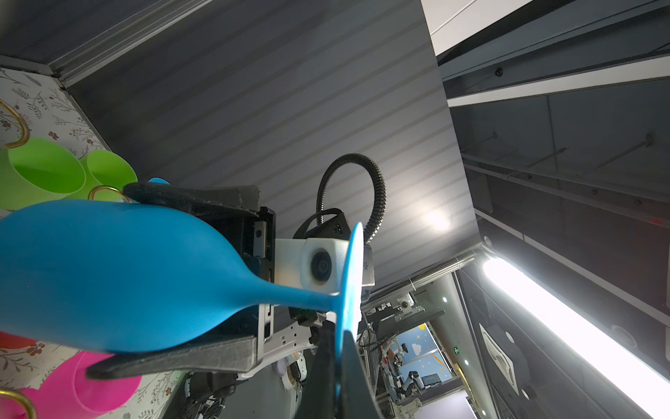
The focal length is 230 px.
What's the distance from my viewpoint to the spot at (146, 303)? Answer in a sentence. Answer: The depth of the spot at (146, 303) is 10.2 cm.
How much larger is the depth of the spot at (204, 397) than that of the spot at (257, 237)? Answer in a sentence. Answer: From the camera, the spot at (204, 397) is more distant than the spot at (257, 237) by 35.5 cm.
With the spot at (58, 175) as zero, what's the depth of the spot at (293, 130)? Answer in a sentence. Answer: Taking the spot at (58, 175) as the reference, the spot at (293, 130) is farther away by 34.5 cm.
